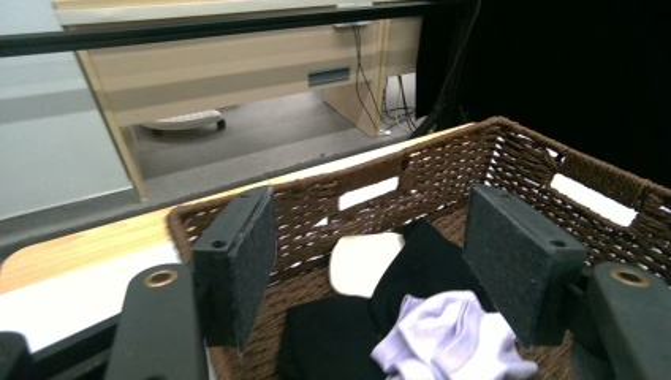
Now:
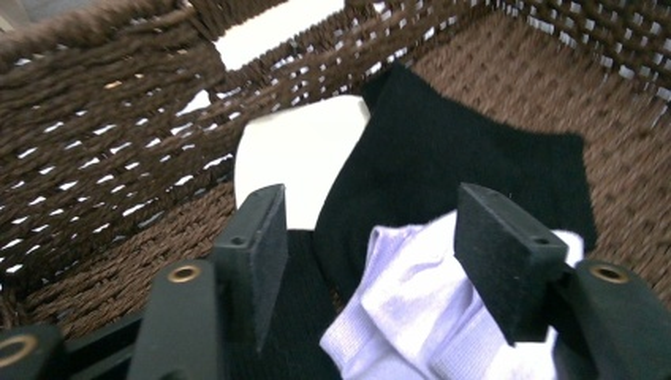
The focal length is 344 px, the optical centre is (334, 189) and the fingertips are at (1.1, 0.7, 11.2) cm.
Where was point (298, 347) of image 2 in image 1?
[357, 358]
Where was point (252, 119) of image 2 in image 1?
[343, 236]
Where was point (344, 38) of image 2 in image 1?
[394, 203]
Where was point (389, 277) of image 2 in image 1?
[413, 315]
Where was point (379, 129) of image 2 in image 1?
[410, 248]
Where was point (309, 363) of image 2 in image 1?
[363, 366]
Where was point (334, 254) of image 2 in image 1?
[381, 312]
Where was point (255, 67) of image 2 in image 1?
[351, 210]
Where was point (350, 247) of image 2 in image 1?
[390, 309]
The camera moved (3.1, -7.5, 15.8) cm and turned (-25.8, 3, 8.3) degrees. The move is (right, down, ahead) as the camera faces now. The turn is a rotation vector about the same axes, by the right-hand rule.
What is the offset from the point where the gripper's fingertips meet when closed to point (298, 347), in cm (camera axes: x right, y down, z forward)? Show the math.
In image 1: (357, 358)
Lens distortion: small
Corrected for the turn = (357, 358) rotated by (25.8, -3, -8.3) degrees = (348, 188)
Parallax in y = 188 - 347 = -159 px
Pixels from centre = 188 - 189 = -1 px
Depth = (focal length · move down - pixels from centre · move ahead) / parallax = (344 · (-7.5) - (-1) · 15.8) / (-159) = (-2580 - (-15.8)) / (-159) = -2564.2 / (-159) = 16.1 cm
Right of the camera = (x - centre x) · depth / focal length = (298 - 334) · 16.1 / 344 = -1.7 cm
Down from the camera = (y - centre y) · depth / focal length = (347 - 189) · 16.1 / 344 = 7.4 cm
From the fingertips = (right, down, depth) - fingertips = (-1.7, 7.4, 16.1) - (1.1, 0.7, 11.2) = (-2.8, 6.7, 4.9) cm
Between the fingers? no
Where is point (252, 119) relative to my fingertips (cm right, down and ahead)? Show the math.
In image 1: (343, 236)
Lens distortion: small
Corrected for the turn = (343, 236) rotated by (25.8, -3, -8.3) degrees = (320, 77)
Parallax in x = 320 - 252 = 68 px
Pixels from centre = 320 - 334 = -14 px
Depth = (focal length · move right - pixels from centre · move ahead) / parallax = (344 · 3.1 - (-14) · 15.8) / 68 = (1066.4 - (-221.2)) / 68 = 1287.6 / 68 = 18.9 cm
Right of the camera = (x - centre x) · depth / focal length = (252 - 334) · 18.9 / 344 = -4.5 cm
Down from the camera = (y - centre y) · depth / focal length = (119 - 189) · 18.9 / 344 = -3.8 cm
From the fingertips = (right, down, depth) - fingertips = (-4.5, -3.8, 18.9) - (1.1, 0.7, 11.2) = (-5.6, -4.5, 7.7) cm
Between the fingers? no
